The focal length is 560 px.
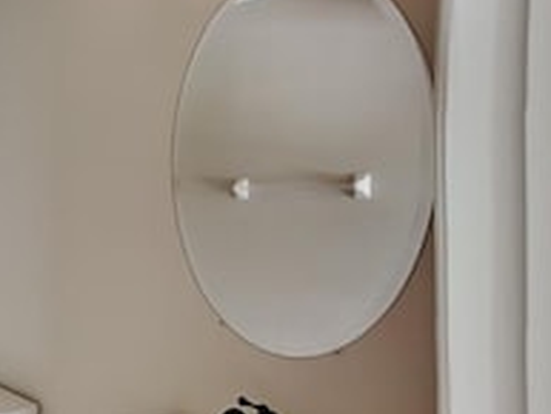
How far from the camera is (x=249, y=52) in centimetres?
130

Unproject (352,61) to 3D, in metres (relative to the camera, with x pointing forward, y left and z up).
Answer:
(1.22, -0.10, 0.28)

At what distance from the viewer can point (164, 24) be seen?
4.57ft

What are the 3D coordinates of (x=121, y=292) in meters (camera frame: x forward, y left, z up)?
(1.45, 0.42, -0.23)

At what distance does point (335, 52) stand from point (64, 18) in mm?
797

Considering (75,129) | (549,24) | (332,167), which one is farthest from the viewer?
(75,129)

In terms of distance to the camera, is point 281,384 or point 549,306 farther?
point 281,384

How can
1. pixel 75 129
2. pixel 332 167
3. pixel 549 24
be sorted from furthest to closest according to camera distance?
pixel 75 129 > pixel 332 167 > pixel 549 24

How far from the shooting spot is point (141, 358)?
1.42 meters

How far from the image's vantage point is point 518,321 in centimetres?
42

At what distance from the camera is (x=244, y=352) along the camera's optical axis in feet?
4.26

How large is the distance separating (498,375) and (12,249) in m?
1.55

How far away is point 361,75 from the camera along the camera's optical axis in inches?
47.8

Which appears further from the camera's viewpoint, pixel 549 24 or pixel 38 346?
pixel 38 346

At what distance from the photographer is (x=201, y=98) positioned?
1.33 m

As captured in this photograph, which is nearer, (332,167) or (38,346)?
(332,167)

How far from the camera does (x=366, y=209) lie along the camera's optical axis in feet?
3.98

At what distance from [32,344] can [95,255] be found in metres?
0.40

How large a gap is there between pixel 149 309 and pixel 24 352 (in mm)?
544

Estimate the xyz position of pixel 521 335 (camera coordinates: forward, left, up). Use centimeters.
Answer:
(41, -12, -8)

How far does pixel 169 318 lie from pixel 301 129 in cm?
53

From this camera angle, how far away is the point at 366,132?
1.21m

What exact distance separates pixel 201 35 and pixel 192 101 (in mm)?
153
